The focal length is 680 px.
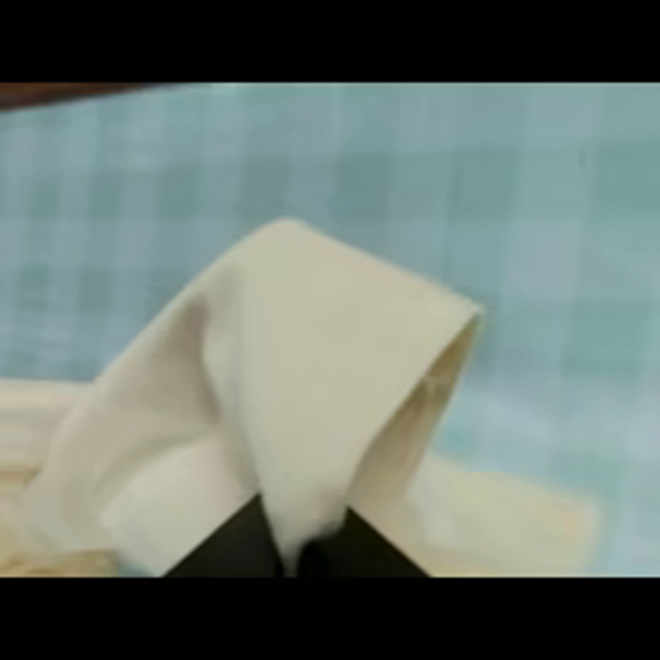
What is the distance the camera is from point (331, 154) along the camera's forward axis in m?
0.419

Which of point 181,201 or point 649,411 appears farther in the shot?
point 181,201

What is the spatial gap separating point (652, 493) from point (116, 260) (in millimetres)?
388

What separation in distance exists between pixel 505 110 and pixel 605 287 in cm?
10.8

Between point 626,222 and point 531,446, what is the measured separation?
0.404ft

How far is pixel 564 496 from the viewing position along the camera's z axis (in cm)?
35.4

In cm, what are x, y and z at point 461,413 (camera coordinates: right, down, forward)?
(9.9, 2.7, 38.3)

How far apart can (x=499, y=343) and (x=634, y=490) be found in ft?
0.327

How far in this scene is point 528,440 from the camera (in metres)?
0.365

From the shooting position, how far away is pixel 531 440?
1.195ft

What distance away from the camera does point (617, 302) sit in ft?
1.112

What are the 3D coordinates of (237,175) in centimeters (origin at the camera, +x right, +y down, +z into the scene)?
(-3.3, -12.9, 45.6)

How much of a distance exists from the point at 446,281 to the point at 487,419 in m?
0.081

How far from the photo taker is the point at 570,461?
35.5 cm

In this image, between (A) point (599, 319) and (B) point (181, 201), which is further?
(B) point (181, 201)

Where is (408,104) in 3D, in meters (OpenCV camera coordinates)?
(0.070, -0.151, 0.390)

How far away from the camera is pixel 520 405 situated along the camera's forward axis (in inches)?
14.45

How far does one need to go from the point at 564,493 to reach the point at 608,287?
0.109 metres

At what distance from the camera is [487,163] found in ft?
1.209

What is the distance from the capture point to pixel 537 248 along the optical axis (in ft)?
1.173
